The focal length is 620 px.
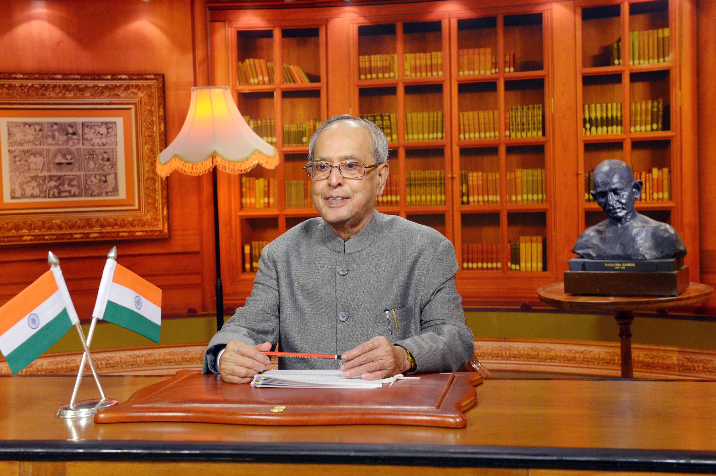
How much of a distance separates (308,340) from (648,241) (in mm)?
2181

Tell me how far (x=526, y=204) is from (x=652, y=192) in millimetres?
835

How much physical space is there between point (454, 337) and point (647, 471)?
0.67 meters

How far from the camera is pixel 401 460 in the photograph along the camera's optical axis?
1025mm

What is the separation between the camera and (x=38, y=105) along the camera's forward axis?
4406mm

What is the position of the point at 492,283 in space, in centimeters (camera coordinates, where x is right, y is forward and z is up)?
(98, 456, -33)

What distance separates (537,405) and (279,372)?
0.58 m

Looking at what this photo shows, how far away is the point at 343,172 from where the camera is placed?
1.79m

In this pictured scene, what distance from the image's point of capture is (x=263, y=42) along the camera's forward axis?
4.80 metres

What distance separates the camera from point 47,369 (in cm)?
429

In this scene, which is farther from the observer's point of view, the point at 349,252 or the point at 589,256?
the point at 589,256

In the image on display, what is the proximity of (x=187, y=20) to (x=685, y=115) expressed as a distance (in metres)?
3.57

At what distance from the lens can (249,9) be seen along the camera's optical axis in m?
4.68

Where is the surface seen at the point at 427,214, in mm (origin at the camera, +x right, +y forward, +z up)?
(522, 4703, 180)

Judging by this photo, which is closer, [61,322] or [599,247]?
[61,322]

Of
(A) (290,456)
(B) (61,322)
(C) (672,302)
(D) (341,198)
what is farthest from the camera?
(C) (672,302)

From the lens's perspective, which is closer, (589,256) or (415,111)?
(589,256)

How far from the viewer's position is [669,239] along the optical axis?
3.18 metres

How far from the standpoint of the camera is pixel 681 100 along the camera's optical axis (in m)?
4.16

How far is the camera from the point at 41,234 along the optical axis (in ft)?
14.5

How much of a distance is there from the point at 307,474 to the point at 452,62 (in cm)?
392

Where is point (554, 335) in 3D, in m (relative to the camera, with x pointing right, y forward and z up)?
(1.36, 4.32, -0.67)

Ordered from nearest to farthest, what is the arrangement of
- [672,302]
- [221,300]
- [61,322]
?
[61,322] < [672,302] < [221,300]
